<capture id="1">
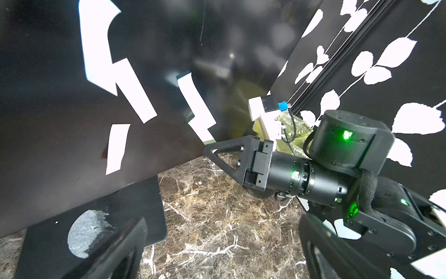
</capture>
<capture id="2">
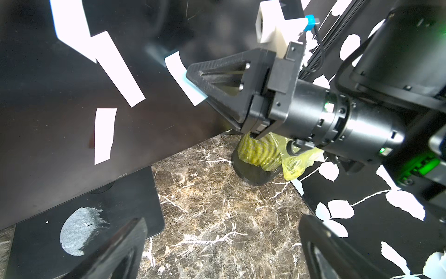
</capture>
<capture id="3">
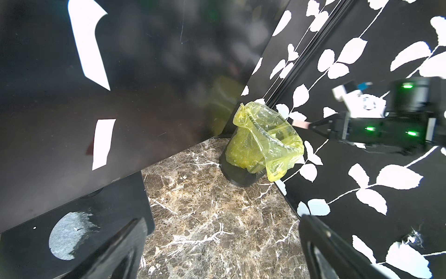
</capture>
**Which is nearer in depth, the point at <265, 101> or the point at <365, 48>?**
The point at <365, 48>.

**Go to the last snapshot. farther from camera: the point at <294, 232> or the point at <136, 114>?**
The point at <294, 232>.

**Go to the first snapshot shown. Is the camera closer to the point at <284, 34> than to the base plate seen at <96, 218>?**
Yes.

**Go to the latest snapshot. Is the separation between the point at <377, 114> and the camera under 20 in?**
Yes.

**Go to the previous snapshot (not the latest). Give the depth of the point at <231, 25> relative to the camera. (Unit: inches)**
8.5 in.

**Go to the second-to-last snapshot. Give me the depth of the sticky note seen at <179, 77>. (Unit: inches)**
7.6 in.

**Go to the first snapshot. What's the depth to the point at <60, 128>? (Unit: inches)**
5.9 in.

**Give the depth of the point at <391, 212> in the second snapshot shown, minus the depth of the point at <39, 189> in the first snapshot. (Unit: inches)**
13.8 in.

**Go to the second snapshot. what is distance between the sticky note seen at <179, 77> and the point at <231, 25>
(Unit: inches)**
4.1 in.

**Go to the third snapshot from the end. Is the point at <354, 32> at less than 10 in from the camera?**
No.

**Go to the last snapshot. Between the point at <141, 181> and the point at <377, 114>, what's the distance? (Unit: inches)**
23.8 in.

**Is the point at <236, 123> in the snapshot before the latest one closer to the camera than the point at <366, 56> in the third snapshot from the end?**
Yes.

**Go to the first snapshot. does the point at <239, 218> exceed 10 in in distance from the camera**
Yes.

